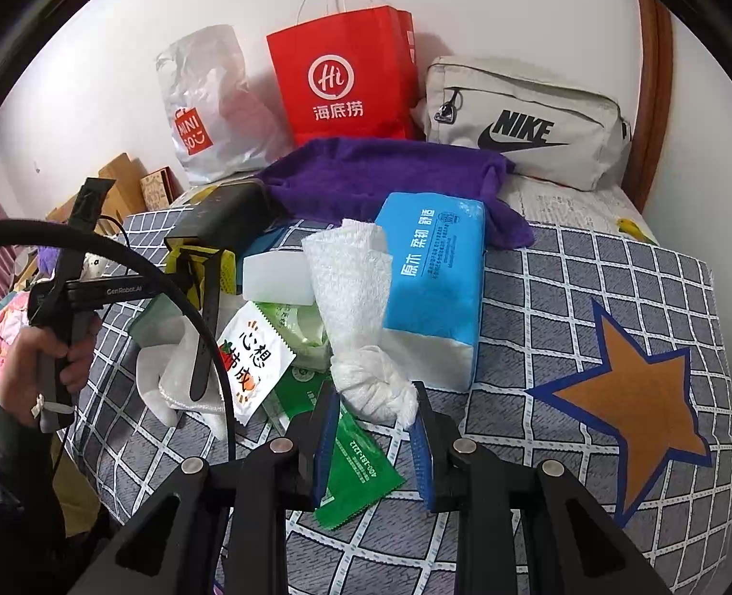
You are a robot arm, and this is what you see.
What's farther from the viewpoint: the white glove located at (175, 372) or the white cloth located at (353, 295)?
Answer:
white glove
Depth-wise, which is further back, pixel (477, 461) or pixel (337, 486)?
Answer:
pixel (337, 486)
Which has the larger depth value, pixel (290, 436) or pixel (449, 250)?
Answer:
pixel (449, 250)
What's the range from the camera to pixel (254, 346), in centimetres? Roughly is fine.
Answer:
18
